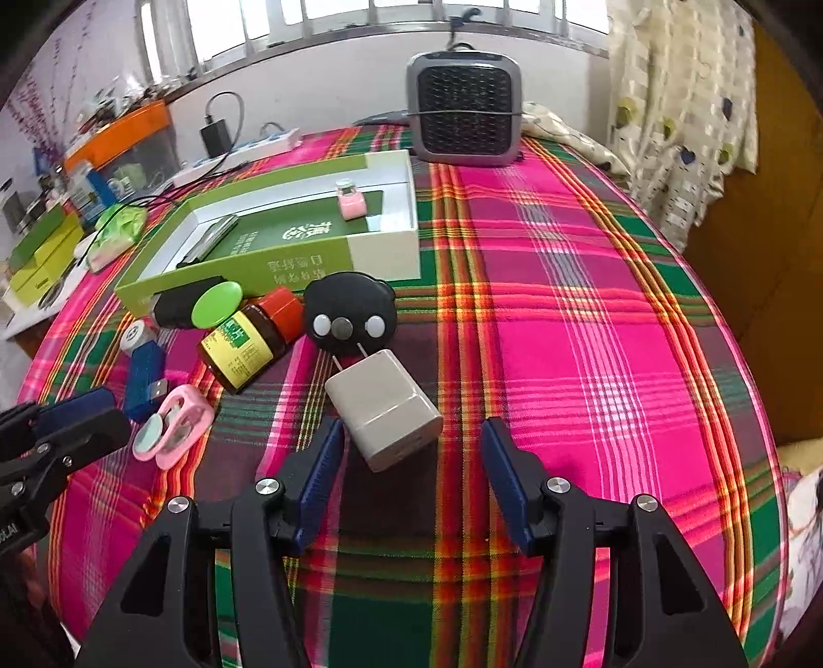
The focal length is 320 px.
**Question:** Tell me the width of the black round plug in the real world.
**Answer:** 46 mm

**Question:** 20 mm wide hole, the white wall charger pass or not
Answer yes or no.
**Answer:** no

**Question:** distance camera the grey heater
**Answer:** 249 mm

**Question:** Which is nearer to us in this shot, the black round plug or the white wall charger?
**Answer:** the white wall charger

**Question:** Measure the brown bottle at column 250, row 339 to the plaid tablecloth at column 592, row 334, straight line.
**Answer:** 173 mm

